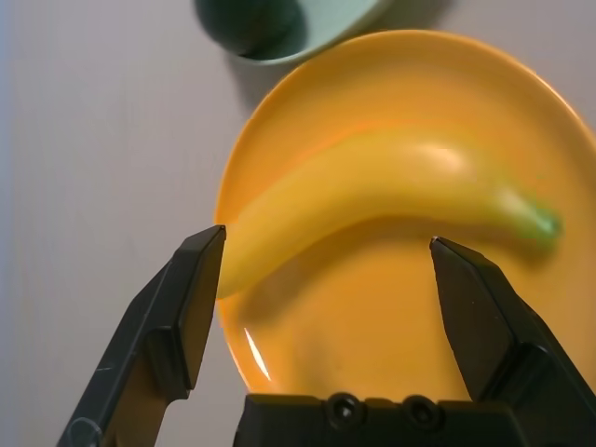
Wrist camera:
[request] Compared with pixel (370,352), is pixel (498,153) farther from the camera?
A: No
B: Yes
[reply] A
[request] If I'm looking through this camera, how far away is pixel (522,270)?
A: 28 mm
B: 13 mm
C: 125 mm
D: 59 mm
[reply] C
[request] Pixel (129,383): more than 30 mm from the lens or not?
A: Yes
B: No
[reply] A
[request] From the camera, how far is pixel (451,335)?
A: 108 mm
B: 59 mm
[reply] A
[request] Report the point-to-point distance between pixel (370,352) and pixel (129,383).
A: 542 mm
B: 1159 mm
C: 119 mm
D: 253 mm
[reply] C
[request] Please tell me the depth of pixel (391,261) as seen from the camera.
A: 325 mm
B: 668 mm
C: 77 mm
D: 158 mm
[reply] D
